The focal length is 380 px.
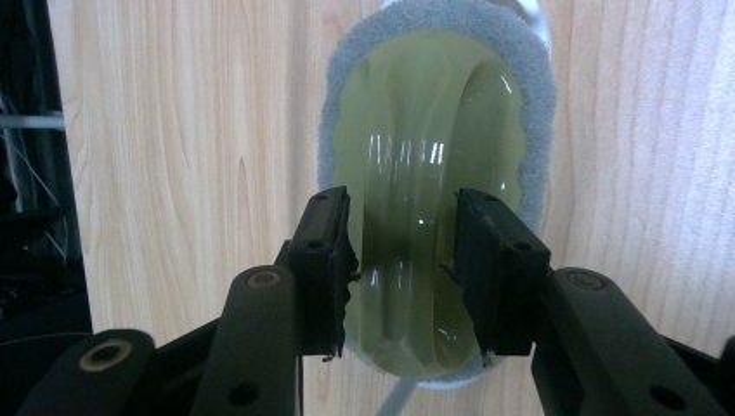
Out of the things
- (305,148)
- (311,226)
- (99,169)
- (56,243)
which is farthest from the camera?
(56,243)

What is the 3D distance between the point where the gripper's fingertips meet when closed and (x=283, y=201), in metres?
0.11

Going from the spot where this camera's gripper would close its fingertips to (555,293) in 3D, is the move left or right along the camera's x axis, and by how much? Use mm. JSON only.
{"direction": "right", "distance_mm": 25}

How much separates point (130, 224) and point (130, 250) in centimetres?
2.1

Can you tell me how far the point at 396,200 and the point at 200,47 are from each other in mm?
180

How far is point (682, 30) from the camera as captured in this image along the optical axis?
125mm

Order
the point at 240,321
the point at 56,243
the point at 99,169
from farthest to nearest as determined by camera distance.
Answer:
the point at 56,243
the point at 99,169
the point at 240,321

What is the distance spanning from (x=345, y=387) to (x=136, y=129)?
0.711ft

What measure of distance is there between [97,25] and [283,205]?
18.5cm

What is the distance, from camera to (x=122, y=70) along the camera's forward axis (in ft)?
0.81

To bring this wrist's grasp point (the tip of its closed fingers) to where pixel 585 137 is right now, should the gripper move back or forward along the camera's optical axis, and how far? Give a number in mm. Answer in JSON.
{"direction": "forward", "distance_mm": 31}

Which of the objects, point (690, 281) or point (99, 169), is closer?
point (690, 281)

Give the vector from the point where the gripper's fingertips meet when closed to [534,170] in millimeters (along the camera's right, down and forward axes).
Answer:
(49, -20, 19)

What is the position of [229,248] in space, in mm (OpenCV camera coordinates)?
(-85, 26, 235)

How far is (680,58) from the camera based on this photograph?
0.13 metres

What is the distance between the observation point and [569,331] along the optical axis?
62 mm

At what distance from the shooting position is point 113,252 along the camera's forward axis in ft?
0.96

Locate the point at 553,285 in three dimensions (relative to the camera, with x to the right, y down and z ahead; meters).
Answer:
(0.036, 0.015, 0.071)

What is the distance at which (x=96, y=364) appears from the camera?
5.3 cm

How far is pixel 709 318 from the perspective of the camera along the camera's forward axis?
13.5 cm

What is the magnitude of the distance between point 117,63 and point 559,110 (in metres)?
0.27

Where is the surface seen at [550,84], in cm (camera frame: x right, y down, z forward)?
(6.0, -4.0, 12.2)

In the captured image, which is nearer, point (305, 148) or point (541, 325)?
point (541, 325)

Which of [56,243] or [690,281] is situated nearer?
[690,281]

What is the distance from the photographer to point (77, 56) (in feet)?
0.87

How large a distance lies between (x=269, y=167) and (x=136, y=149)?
11.7 cm

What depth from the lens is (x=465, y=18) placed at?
11.5 centimetres
